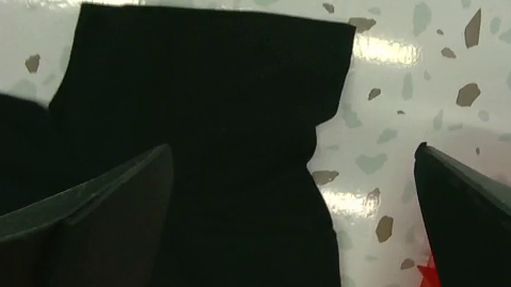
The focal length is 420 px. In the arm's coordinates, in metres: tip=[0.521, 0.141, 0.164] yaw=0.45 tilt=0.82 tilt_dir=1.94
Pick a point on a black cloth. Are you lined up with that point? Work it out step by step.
Black cloth: at (235, 88)
Going straight down, the gripper lands at: (278, 119)
Error right in the picture ≈ -0.028 m
Error up in the picture ≈ 0.022 m
Picture right, in the arm's axes = (cos(yaw), sin(yaw)) = (cos(0.45), sin(0.45)) = (0.900, 0.435)
Picture up, in the arm's axes = (-sin(yaw), cos(yaw)) = (-0.435, 0.900)
Move = error right · picture right + error up · picture up = -0.028 · (0.900, 0.435) + 0.022 · (-0.435, 0.900) = (-0.035, 0.008) m
Target = tip + move = (0.521, 0.141) + (-0.035, 0.008) = (0.486, 0.149) m
Distance to move = √((-0.035)² + 0.008²) = 0.036 m
Lined up (within 0.02 m)? 0.036 ≥ 0.02, so no
